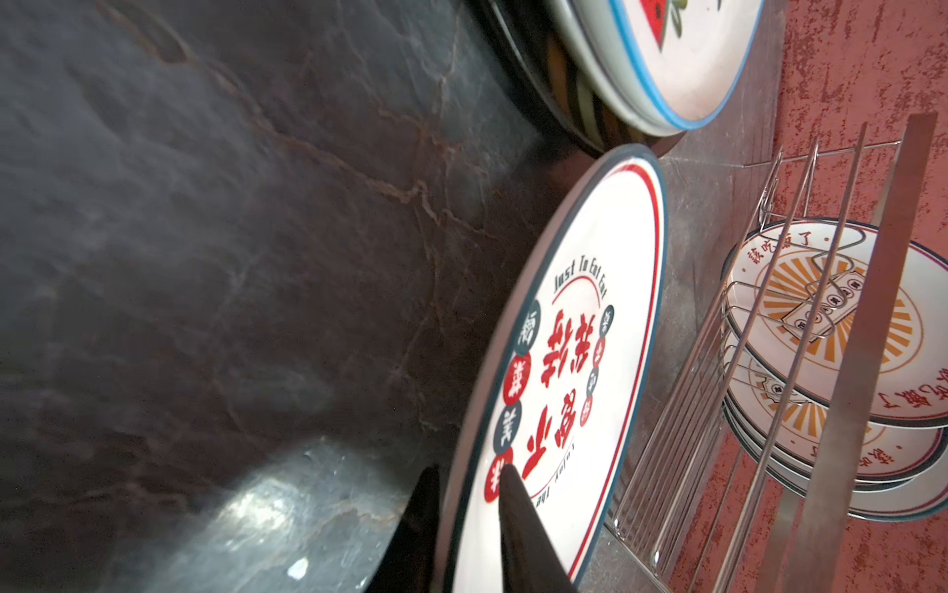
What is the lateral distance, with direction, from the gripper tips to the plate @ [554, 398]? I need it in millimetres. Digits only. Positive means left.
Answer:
-40
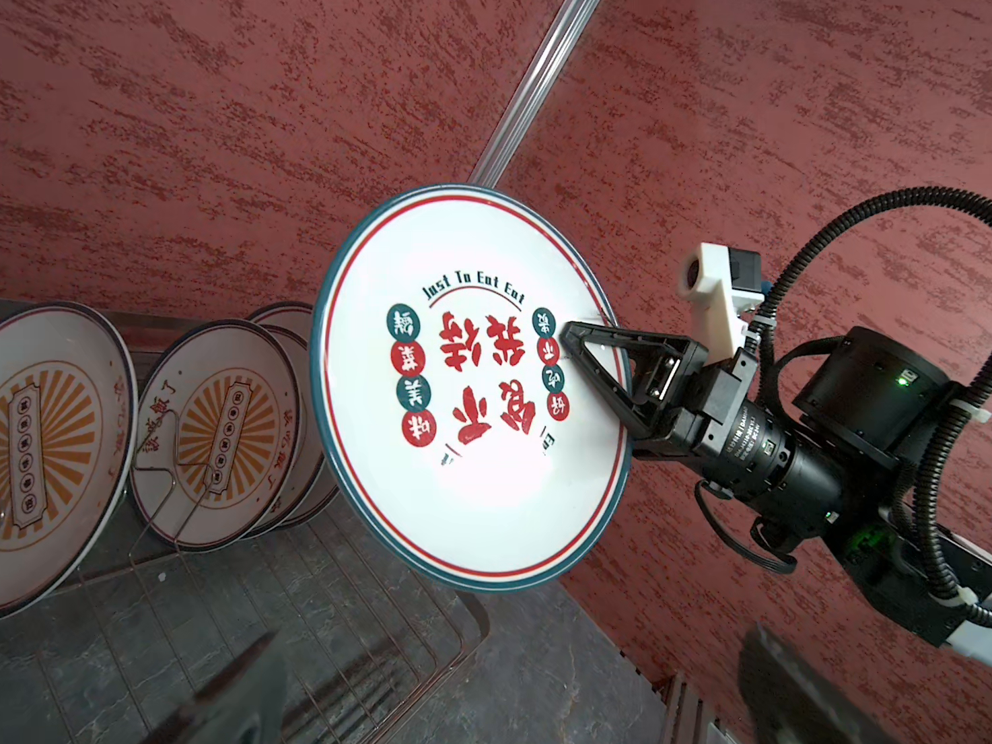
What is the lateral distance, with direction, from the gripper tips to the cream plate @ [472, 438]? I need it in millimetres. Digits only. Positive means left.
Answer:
20
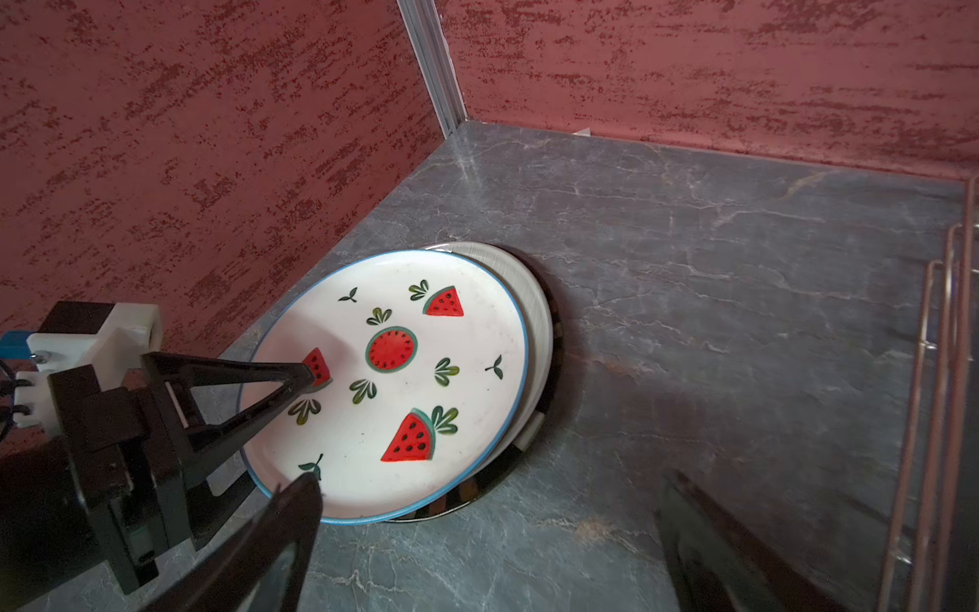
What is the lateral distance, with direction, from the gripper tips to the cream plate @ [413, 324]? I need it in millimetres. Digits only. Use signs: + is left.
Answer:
57
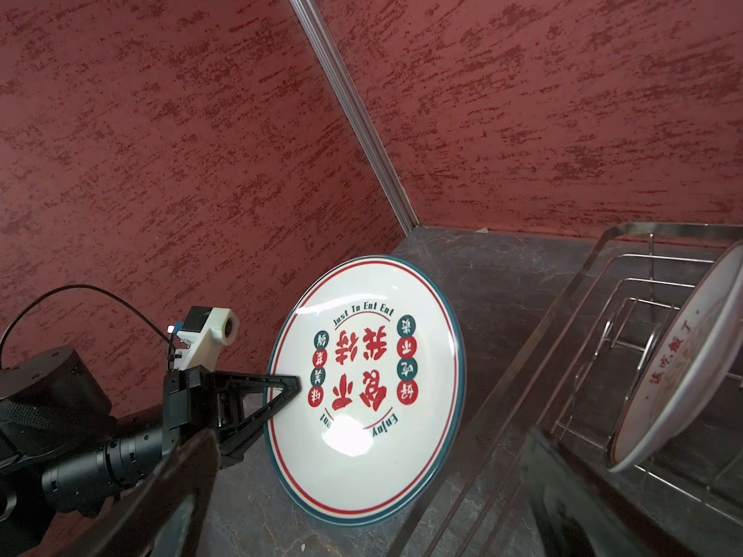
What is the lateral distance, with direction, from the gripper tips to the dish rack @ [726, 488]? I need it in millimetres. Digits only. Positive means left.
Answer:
-278
